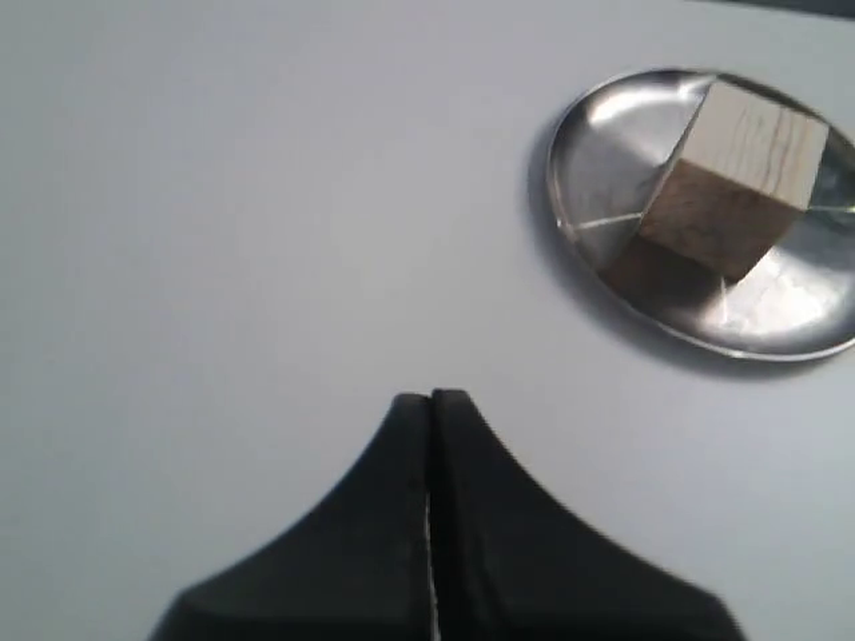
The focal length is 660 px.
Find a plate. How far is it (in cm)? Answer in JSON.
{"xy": [603, 146], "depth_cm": 50.6}
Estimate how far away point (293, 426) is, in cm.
37.5
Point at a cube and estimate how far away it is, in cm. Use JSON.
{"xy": [732, 179], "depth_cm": 40.1}
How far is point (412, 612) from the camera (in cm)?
5.2
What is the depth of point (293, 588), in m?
0.06
